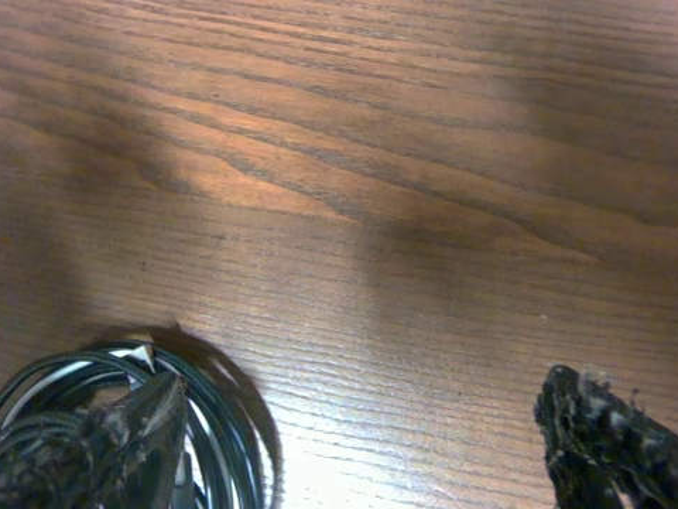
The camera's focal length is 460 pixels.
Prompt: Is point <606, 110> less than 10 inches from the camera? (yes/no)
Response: Yes.

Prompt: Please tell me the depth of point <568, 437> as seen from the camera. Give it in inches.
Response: About 3.2 inches.

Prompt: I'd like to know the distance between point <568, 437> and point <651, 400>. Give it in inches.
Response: About 5.2 inches.

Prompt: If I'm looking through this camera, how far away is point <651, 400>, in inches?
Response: About 7.0 inches.

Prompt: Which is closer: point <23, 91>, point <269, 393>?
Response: Point <269, 393>.

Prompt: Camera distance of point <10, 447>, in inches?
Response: About 7.3 inches.

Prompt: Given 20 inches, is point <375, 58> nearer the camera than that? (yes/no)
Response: Yes.

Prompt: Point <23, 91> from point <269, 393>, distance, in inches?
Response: About 7.7 inches.

